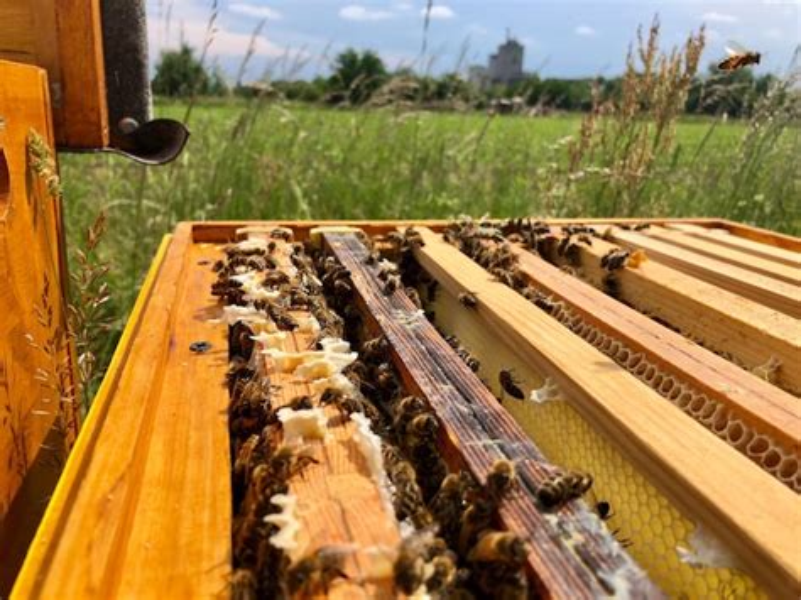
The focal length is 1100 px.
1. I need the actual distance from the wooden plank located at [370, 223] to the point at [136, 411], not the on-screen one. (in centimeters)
Just about 30.6 centimeters.
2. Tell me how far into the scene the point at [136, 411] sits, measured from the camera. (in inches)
Roughly 22.8 inches.
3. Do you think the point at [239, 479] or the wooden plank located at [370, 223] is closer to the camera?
The point at [239, 479] is closest.
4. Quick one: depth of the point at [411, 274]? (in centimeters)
Around 77.6 centimeters.
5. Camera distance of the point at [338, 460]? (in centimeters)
Depth: 56.0 centimeters.
